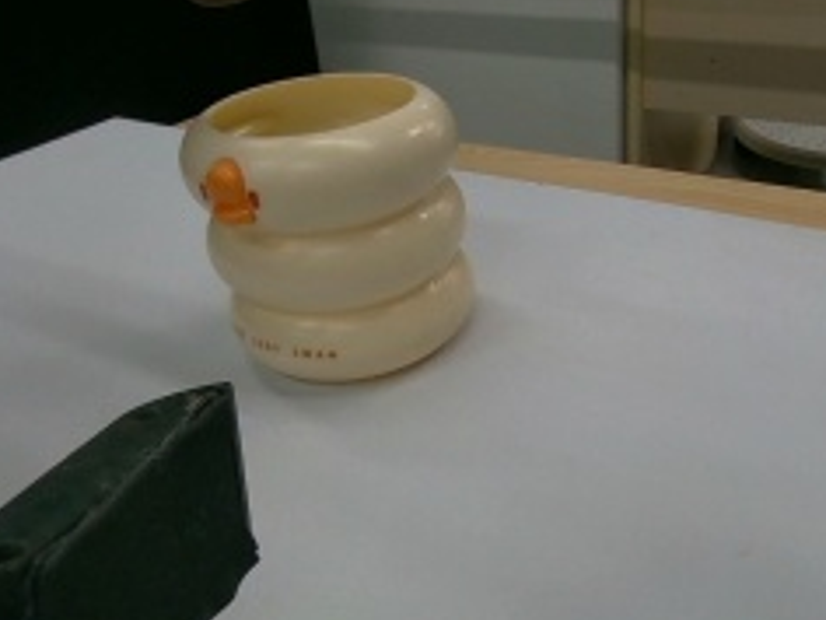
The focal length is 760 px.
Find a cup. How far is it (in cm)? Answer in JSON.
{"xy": [330, 229], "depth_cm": 26.4}
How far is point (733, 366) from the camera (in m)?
0.30
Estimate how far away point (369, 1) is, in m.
1.64
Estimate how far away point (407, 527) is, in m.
0.24
